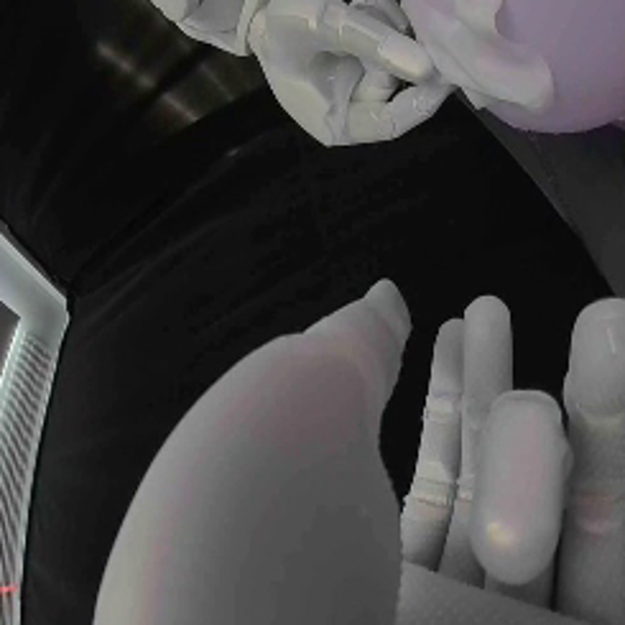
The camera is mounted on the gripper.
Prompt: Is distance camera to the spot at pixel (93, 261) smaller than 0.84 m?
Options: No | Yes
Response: No

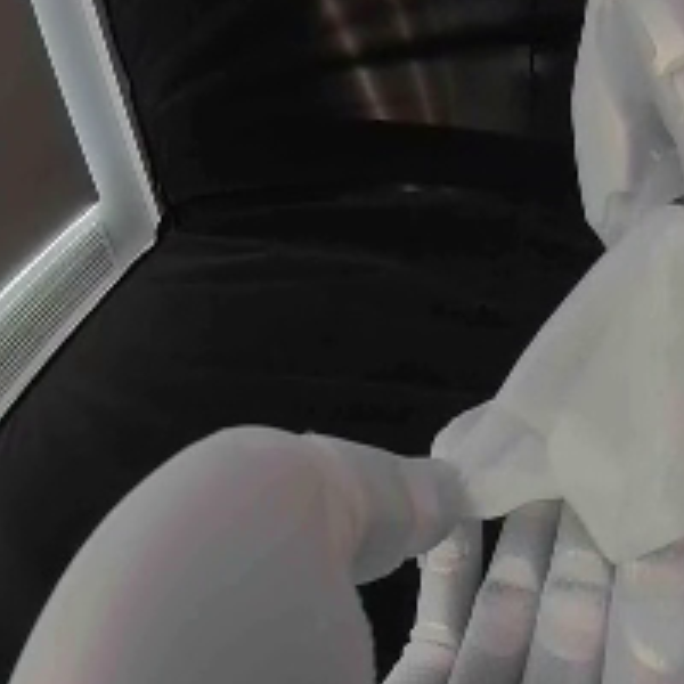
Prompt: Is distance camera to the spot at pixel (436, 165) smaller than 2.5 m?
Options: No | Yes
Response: Yes

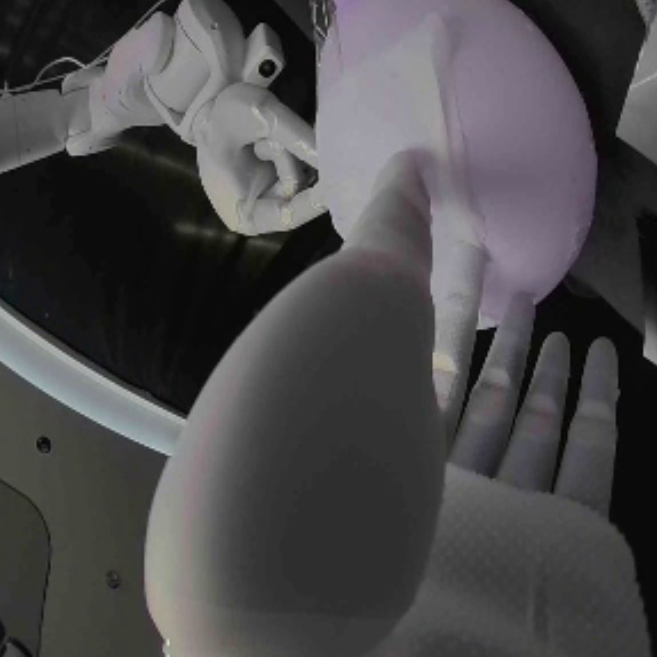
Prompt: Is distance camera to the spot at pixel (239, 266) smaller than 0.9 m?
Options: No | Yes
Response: No

